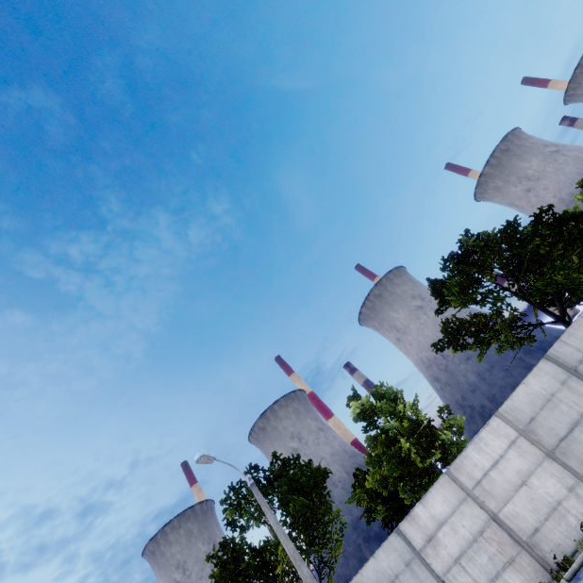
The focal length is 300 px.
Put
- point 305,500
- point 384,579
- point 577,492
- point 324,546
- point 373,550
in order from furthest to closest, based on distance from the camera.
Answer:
point 373,550 > point 324,546 > point 305,500 > point 384,579 > point 577,492

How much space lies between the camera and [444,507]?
1117cm

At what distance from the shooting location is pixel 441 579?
1044 centimetres

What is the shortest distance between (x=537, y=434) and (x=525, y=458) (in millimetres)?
961

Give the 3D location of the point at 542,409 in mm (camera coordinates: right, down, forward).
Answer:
(9194, 4319, 11027)

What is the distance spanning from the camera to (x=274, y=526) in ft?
39.6

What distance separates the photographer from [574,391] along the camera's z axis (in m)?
10.8

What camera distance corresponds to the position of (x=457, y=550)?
10.6 metres

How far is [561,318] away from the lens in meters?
14.9

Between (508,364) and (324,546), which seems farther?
(508,364)

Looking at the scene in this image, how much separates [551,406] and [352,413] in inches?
320

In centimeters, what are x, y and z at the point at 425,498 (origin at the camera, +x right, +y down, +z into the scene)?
(512, 785, 1149)

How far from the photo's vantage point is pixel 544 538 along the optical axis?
9809 mm

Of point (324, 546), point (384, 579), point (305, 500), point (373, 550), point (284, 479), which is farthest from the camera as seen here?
point (373, 550)

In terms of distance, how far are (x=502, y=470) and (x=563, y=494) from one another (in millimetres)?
1687

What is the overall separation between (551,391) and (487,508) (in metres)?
4.77

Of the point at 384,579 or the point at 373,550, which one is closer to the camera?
the point at 384,579

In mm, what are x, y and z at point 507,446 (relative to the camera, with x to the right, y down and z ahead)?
(7902, 5674, 11061)

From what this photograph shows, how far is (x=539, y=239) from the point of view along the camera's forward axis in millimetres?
14432

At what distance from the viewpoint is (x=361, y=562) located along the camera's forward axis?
65.0 meters

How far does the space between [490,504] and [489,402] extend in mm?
71457

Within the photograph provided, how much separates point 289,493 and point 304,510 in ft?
6.62

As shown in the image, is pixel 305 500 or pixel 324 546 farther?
pixel 324 546
